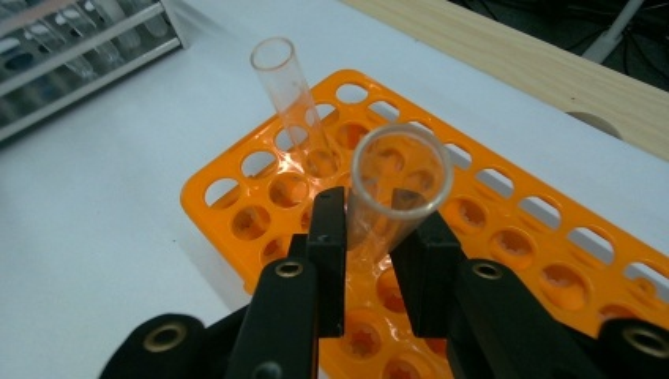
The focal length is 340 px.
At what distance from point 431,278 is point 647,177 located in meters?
0.217

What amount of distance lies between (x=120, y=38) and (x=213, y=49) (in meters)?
0.070

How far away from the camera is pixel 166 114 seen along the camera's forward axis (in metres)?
0.260

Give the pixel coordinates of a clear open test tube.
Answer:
(395, 185)

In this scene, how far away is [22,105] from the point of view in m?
0.245

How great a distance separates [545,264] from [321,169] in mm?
103

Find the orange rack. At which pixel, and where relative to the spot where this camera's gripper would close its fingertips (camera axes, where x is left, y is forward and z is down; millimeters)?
[507,237], offset (-66, 34, 12)

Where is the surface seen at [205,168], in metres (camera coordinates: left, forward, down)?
(0.064, 0.171, -0.011)

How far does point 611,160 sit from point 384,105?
0.153 metres

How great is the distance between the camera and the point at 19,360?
0.575 ft

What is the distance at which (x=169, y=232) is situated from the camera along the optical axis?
0.681 feet

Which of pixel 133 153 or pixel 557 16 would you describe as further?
pixel 557 16

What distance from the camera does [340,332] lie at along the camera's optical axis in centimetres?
8.1

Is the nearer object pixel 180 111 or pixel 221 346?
pixel 221 346

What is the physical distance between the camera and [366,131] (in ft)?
0.591

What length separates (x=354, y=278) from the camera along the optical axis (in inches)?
5.36

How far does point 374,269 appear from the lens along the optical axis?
0.443 ft

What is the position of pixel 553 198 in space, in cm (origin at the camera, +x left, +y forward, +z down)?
(-9.7, 15.1, 0.3)

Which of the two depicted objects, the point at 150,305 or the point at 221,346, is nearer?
the point at 221,346
